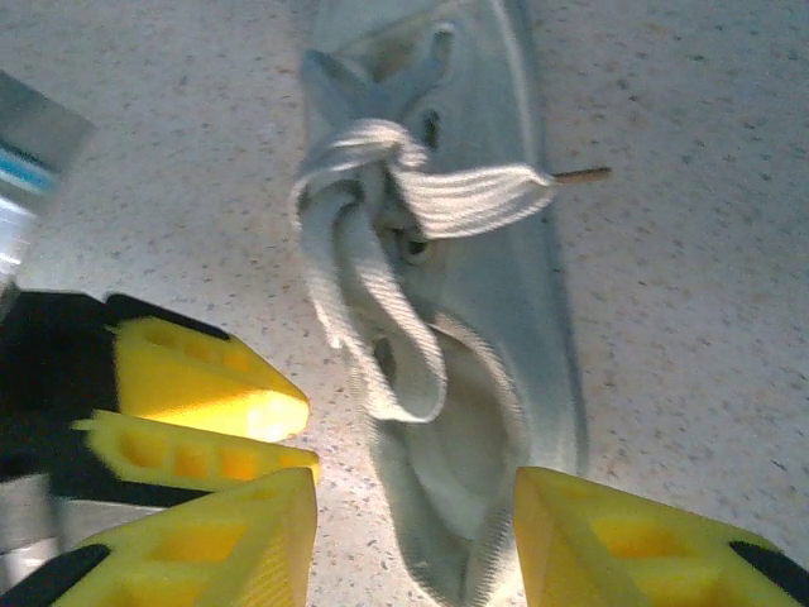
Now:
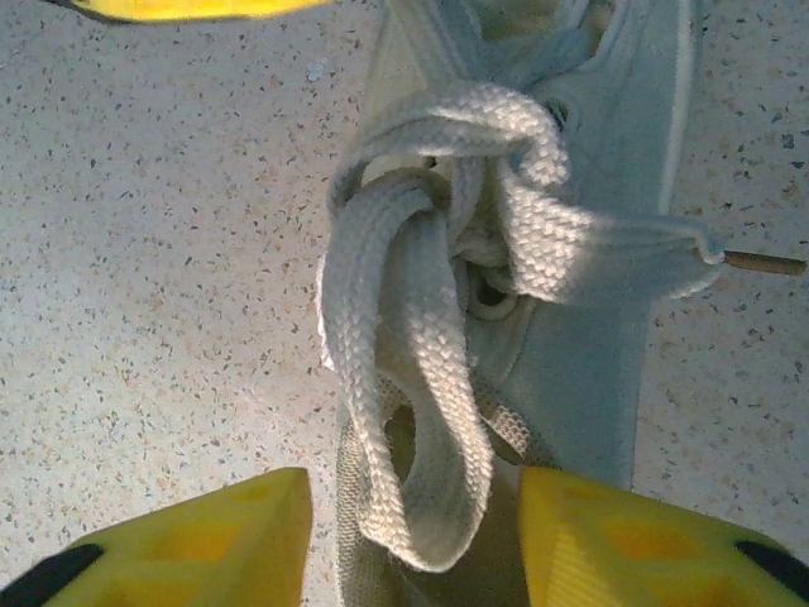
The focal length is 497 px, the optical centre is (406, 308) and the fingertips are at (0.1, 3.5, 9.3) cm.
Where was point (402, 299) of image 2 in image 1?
[349, 256]
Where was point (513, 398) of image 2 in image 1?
[446, 306]
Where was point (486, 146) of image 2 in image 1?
[374, 154]
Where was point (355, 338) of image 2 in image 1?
[329, 285]
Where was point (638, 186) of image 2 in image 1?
[503, 150]
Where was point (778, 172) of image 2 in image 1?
[623, 108]
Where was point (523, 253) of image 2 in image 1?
[421, 212]
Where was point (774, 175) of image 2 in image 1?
[621, 111]
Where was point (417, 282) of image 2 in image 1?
[355, 245]
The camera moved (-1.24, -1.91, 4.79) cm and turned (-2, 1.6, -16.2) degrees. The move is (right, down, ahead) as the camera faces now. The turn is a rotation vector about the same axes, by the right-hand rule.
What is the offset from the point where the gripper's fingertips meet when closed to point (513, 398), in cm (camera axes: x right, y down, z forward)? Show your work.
Same point in image 1: (446, 306)
Lens distortion: small
Without the rotation = (446, 306) rotated by (2, -1.6, 16.2) degrees = (434, 298)
Parallax in y = 298 - 398 = -100 px
Pixels from centre = 298 - 308 = -10 px
Depth = (focal length * move down - pixels from centre * move ahead) / parallax = (497 * (-1.91) - (-10) * 4.79) / (-100) = (-949.27 - (-47.9)) / (-100) = -901.37 / (-100) = 9.0 cm
Right of the camera = (x - centre x) * depth / focal length = (513 - 406) * 9.0 / 497 = 1.9 cm
Down from the camera = (y - centre y) * depth / focal length = (398 - 308) * 9.0 / 497 = 1.6 cm
From the fingertips = (right, down, depth) - fingertips = (1.9, 1.6, 9.0) - (0.1, 3.5, 9.3) = (1.8, -1.9, -0.3) cm
Would closing now pinch that exact spot? maybe
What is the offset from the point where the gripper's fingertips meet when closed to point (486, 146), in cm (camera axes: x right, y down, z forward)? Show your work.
Same point in image 1: (374, 154)
Lens distortion: small
Without the rotation = (374, 154) rotated by (2, -1.6, 16.2) degrees = (407, 130)
Parallax in x = 407 - 486 = -79 px
Pixels from centre = 407 - 406 = 1 px
Depth = (focal length * move right - pixels from centre * move ahead) / parallax = (497 * (-1.24) - 1 * 4.79) / (-79) = (-616.28 - 4.79) / (-79) = -621.07 / (-79) = 7.9 cm
Right of the camera = (x - centre x) * depth / focal length = (486 - 406) * 7.9 / 497 = 1.3 cm
Down from the camera = (y - centre y) * depth / focal length = (146 - 308) * 7.9 / 497 = -2.6 cm
From the fingertips = (right, down, depth) - fingertips = (1.3, -2.6, 7.9) - (0.1, 3.5, 9.3) = (1.2, -6.1, -1.4) cm
Would closing now pinch that exact spot? no
